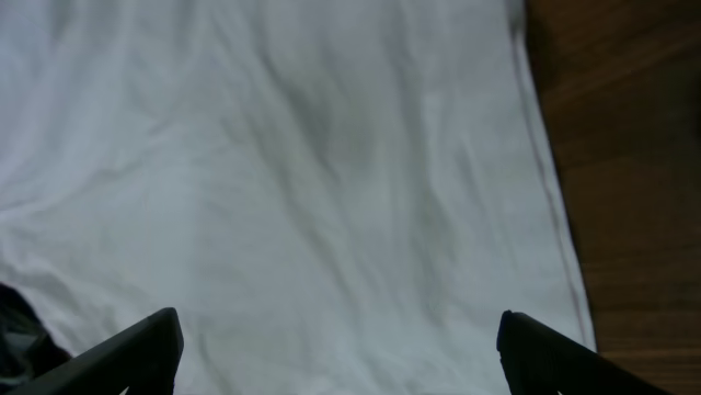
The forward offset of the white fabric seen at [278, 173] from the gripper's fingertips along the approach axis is 5 inches.
